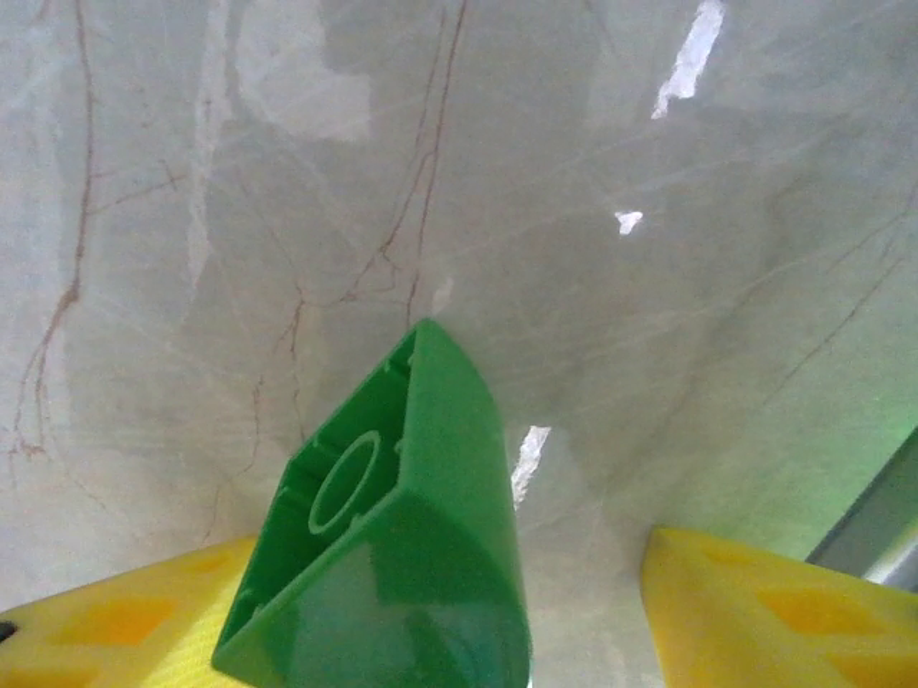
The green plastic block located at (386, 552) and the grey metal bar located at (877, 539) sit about 3.2 inches from each other.
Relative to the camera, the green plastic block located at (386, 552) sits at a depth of 2.1 inches.
